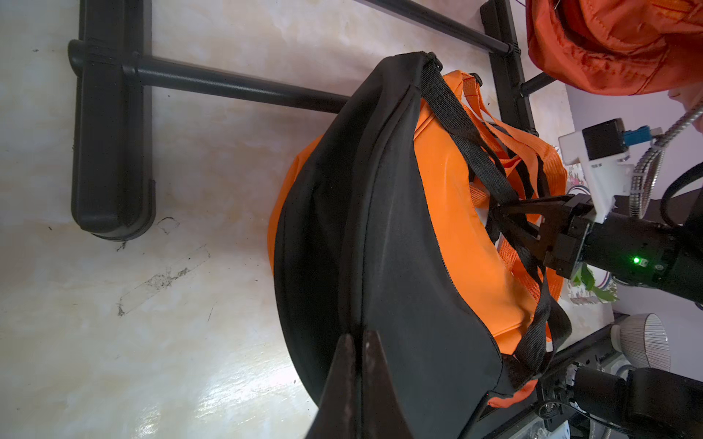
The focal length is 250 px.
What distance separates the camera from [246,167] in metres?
0.239

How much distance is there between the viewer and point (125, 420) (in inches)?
6.93

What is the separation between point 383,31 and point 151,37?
0.277m

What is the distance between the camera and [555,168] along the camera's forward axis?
0.382 m

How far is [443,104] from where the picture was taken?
0.782 ft

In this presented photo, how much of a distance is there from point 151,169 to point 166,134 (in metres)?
0.032

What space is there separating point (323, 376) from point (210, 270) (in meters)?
0.149

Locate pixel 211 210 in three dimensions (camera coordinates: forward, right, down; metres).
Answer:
(0.220, -0.128, 0.000)

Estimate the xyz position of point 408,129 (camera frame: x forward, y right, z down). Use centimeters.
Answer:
(13.2, 2.9, -4.1)

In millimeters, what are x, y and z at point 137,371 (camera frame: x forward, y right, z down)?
(183, -161, 113)

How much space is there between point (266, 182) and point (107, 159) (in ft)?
0.370

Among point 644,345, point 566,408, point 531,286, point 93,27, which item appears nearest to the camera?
point 93,27

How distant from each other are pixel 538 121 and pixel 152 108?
0.654 meters

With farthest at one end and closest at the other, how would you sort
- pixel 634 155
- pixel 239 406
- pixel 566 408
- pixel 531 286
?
pixel 566 408 > pixel 531 286 > pixel 634 155 > pixel 239 406

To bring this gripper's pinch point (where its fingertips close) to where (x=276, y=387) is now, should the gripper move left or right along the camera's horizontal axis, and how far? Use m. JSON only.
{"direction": "left", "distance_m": 0.071}

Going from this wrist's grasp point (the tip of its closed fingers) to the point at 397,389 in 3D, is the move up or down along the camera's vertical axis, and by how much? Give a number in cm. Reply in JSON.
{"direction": "down", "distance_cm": 4.3}

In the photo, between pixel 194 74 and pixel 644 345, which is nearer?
pixel 194 74

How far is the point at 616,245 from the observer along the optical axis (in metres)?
0.234

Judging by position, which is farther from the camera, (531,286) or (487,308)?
(531,286)

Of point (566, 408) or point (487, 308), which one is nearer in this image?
point (487, 308)

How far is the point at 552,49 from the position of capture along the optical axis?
0.264 meters

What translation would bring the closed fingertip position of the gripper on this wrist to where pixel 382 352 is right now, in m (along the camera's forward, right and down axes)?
(-0.014, 0.009, -0.007)

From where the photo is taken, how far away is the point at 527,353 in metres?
0.261

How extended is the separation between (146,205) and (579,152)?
394mm

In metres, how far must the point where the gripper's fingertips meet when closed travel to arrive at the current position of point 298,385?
0.180

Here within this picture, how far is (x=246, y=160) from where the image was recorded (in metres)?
0.240

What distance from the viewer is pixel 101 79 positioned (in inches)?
6.66
